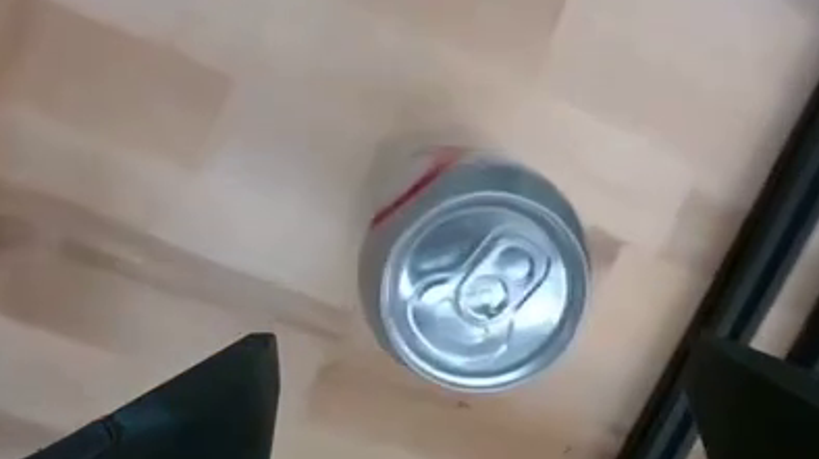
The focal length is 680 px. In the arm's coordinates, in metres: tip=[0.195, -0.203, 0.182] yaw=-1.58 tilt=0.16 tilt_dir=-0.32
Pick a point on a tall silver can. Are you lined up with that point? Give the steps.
Tall silver can: pixel (474, 250)
Where the gripper would land: (463, 270)
Offset right in the picture ≈ 0.003 m
Offset up in the picture ≈ 0.005 m
Picture right, in the arm's axes = (cos(yaw), sin(yaw)) = (cos(-1.58), sin(-1.58)) = (-0.009, -1.000)
Picture up, in the arm's axes = (-sin(yaw), cos(yaw)) = (1.000, -0.009)
Move = offset right × picture right + offset up × picture up = 0.003 × (-0.009, -1.000) + 0.005 × (1.000, -0.009) = (0.005, -0.003) m
Target = tip + move = (0.195, -0.203) + (0.005, -0.003) = (0.200, -0.206) m
Distance to move = √(0.005² + (-0.003)²) = 0.006 m
Lined up (within 0.02 m)? 0.006 < 0.02, so yes
